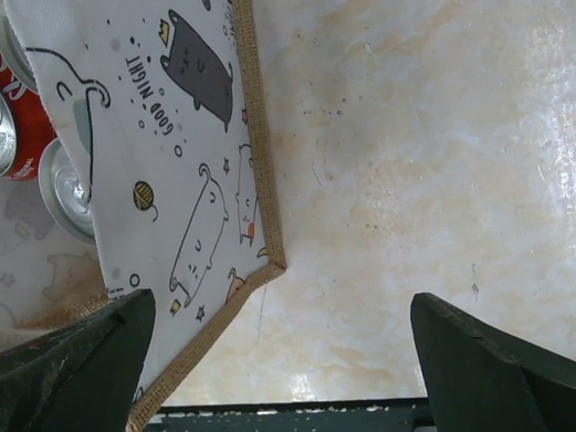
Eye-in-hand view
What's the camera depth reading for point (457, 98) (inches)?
9.6

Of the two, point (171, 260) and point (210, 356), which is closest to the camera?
point (171, 260)

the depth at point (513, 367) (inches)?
3.2

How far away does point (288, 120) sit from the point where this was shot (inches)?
10.9

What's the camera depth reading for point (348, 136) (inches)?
10.6

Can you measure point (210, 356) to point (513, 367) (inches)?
12.6

